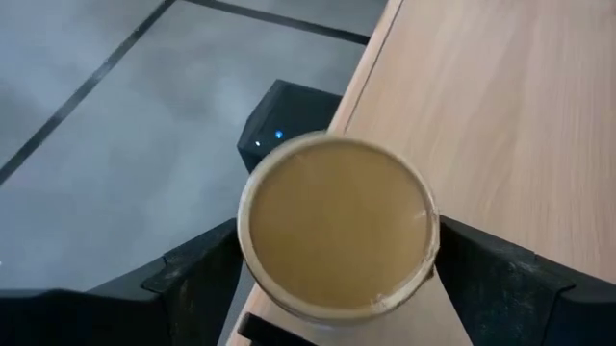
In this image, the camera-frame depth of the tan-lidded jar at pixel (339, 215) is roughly 3.8 in.
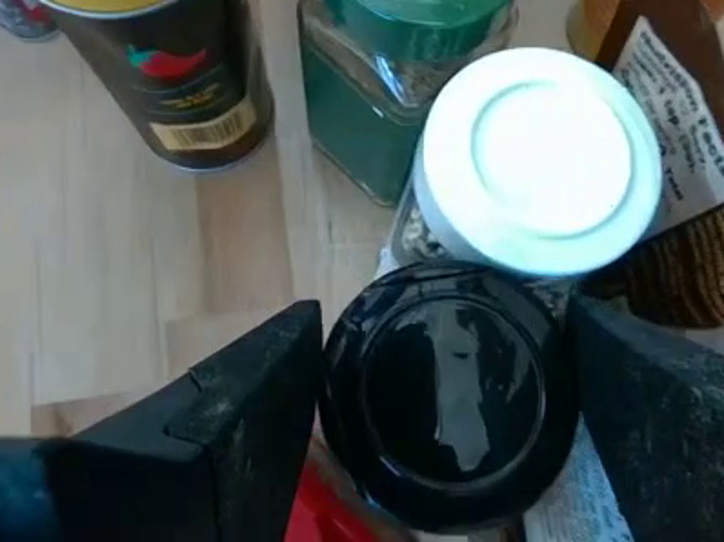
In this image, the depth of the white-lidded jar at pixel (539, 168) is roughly 4.2 in.
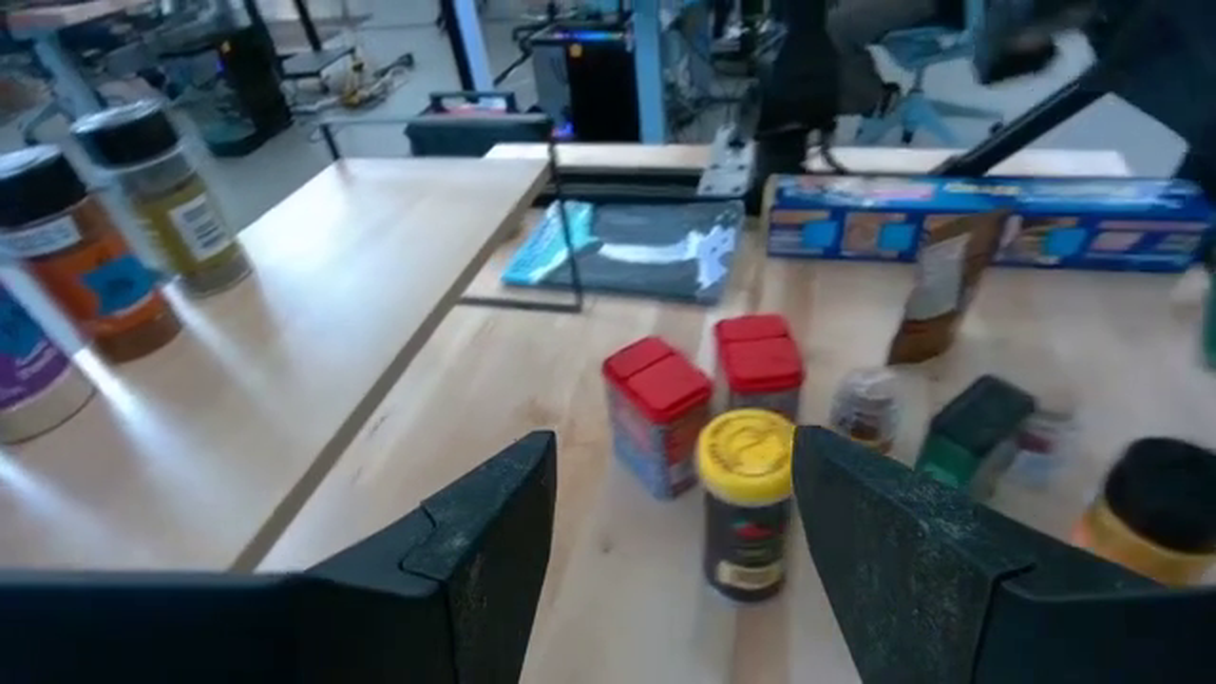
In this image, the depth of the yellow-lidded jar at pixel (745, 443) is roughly 11.4 in.
